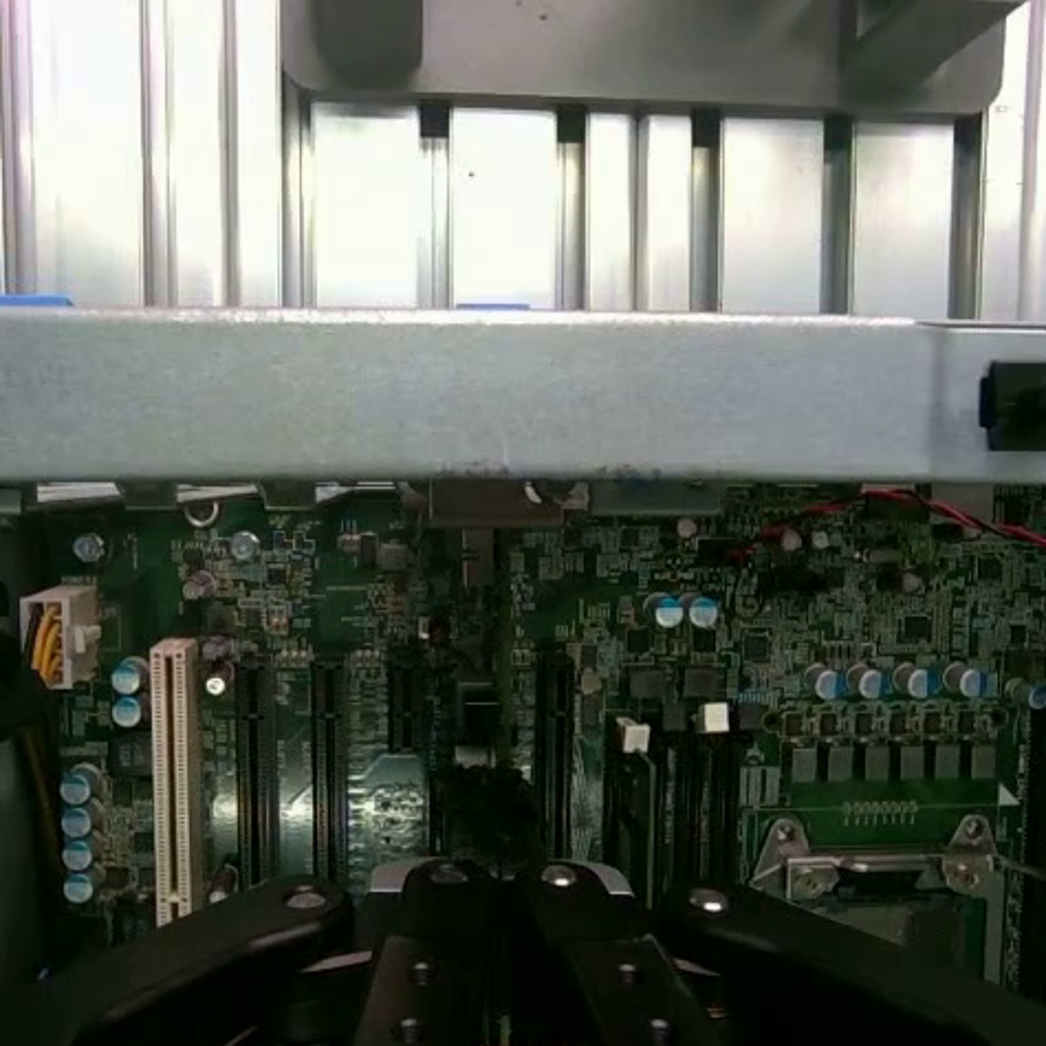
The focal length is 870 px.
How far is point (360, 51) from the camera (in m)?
0.235
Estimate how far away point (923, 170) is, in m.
0.256
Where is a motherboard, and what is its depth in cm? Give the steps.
Location: (774, 688)
Opposite edges: (62, 726), (1029, 736)
Size in the image = √((1029 - 62)² + (736 - 726)²) = 967 px
Physical size ≈ 27.2 cm
Depth = focal length × physical size / size in the image = 870 × 27.2 / 967 = 24.5 cm
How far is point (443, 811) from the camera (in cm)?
23.4
